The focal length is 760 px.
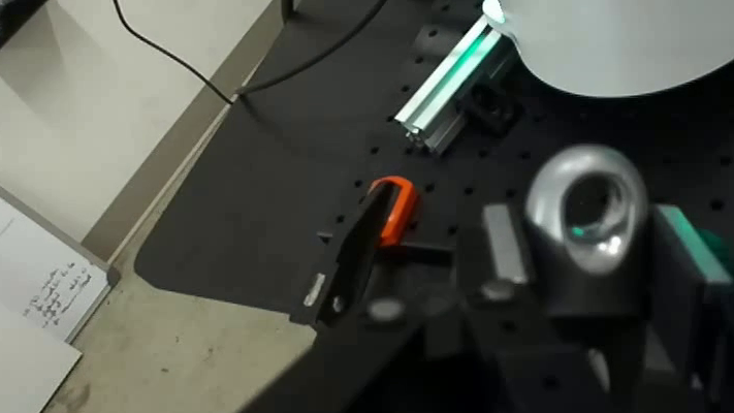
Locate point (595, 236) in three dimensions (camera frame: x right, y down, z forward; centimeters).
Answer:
(4.9, 0.7, 16.0)

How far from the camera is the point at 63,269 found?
1680mm

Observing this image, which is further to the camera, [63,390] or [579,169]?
[63,390]

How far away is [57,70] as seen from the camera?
1.619 metres

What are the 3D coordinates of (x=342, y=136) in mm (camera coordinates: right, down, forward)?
(-16, -46, 504)

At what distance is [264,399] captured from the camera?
0.335 feet

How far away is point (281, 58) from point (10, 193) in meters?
1.195

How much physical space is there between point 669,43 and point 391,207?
0.548 ft

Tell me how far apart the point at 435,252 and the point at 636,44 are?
0.146m

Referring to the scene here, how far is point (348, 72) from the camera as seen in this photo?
0.545m

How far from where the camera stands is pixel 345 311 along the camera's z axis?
0.380 m

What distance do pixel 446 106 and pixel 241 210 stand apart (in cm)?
16.6

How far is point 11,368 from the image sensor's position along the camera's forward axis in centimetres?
158.0

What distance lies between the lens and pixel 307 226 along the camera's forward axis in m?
0.470

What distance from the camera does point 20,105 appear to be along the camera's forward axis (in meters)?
1.579

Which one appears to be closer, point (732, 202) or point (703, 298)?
point (703, 298)

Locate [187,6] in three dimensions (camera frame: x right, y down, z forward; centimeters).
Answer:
(-42.0, -47.2, 181.3)

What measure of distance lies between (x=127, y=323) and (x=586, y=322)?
166.4 centimetres

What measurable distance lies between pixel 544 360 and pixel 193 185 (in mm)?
478

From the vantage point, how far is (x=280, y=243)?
1.554ft

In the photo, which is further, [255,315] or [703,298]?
[255,315]

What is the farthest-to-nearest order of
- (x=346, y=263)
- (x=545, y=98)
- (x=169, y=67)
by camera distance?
(x=169, y=67) → (x=545, y=98) → (x=346, y=263)

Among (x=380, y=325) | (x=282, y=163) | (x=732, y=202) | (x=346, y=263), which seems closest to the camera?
(x=380, y=325)
